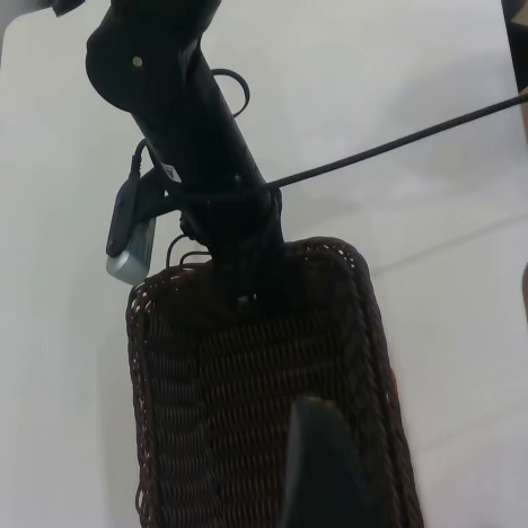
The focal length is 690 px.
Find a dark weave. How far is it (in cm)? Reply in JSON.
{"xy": [218, 369], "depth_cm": 65.1}
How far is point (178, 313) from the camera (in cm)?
65.0
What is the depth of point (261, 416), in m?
0.62
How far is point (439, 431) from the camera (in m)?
0.59
